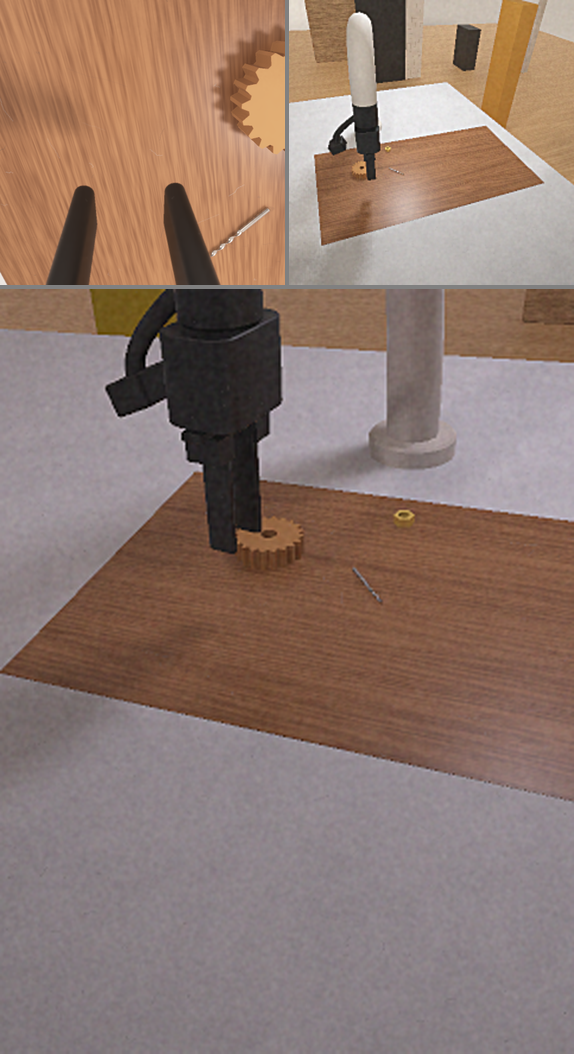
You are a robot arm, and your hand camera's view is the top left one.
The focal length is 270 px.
Getting the TCP in line with the drill bit takes 8 cm to the right and 7 cm down.
For the tool tip to get to the gear, move it 7 cm to the right, 3 cm up and 5 cm forward.
The image puts the drill bit at a depth of 19 cm.
